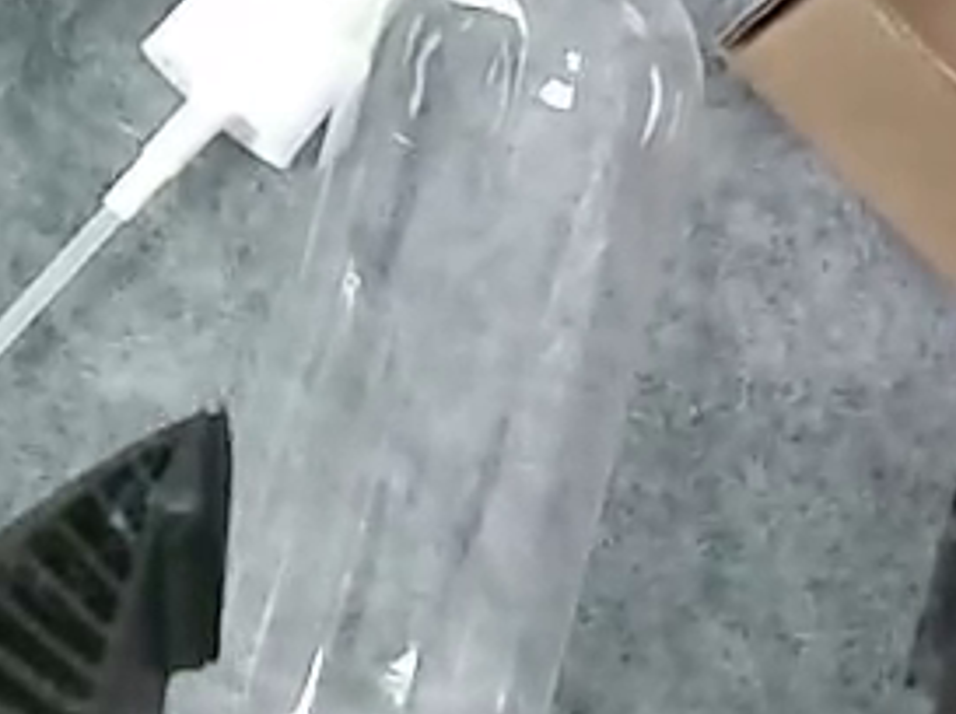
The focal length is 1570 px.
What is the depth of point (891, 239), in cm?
20.6
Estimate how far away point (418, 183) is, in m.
0.206
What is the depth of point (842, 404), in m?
0.204
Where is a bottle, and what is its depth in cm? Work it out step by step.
Pixel: (435, 418)
Edge pixels: (306, 244), (645, 332)
Size in pixels = sqrt((645 - 306)^2 + (332 - 244)^2) = 350 px
Physical size ≈ 4.6 cm
Depth = focal length * physical size / size in pixels = 1570 * 4.6 / 350 = 20.6 cm
